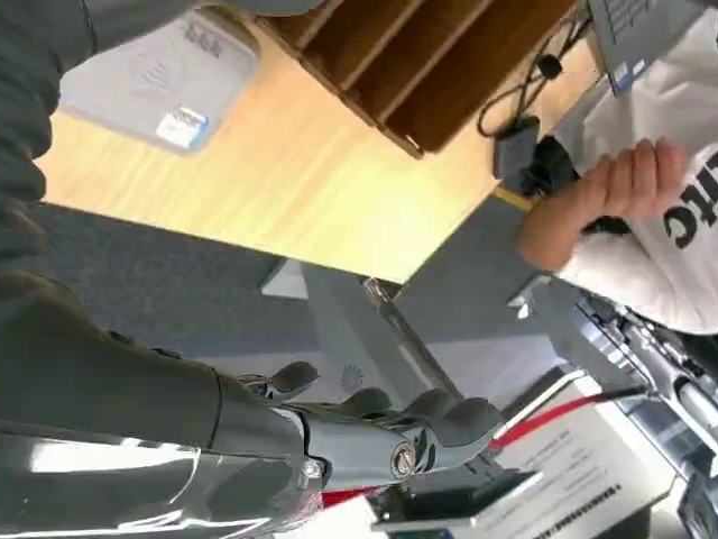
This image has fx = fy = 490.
I'd like the distance from the camera to the spot at 567,39.
a. 50 centimetres
b. 180 centimetres
c. 95 centimetres
d. 27 centimetres

a

I'd like the distance from the camera to the spot at 543,279.
a. 363 centimetres
b. 1001 centimetres
c. 509 centimetres
d. 714 centimetres

a

I'd like the distance from the camera to the spot at 65,137.
a. 53 centimetres
b. 29 centimetres

b

I'd like the distance from the camera to the spot at 643,275.
a. 43 centimetres
b. 81 centimetres
c. 23 centimetres

b

What's the length of the vector from the spot at 543,279 to the spot at 65,137?
a. 216 centimetres
b. 369 centimetres

b

